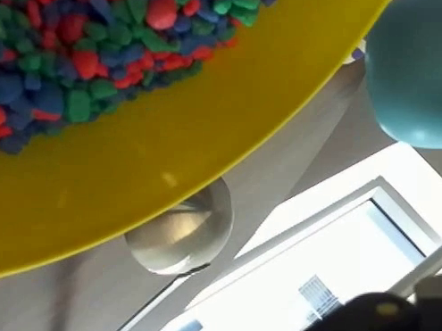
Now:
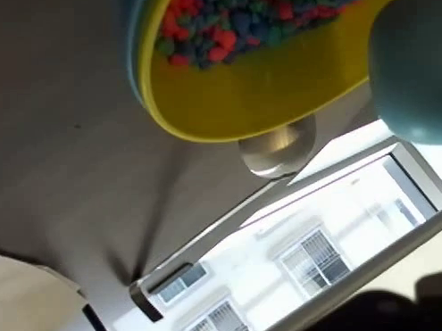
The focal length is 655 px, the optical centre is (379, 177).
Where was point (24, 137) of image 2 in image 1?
out of view
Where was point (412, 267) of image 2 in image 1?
hidden
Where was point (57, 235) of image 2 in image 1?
out of view
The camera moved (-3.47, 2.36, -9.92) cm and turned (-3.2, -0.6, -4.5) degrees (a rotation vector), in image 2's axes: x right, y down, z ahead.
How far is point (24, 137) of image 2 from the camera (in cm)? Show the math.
Same point in image 1: out of view, so can't triangulate
Estimated depth ≈ 32.8 cm
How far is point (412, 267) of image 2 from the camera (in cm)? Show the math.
Same point in image 1: hidden, so can't triangulate
Estimated depth ≈ 174.3 cm
